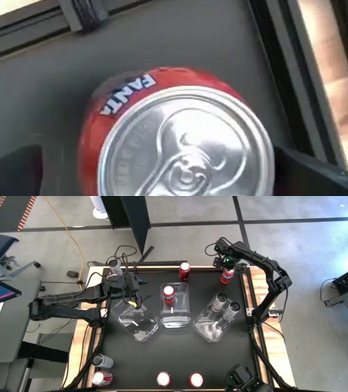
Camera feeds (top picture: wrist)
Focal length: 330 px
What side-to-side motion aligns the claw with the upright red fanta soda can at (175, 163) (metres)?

0.004 metres right

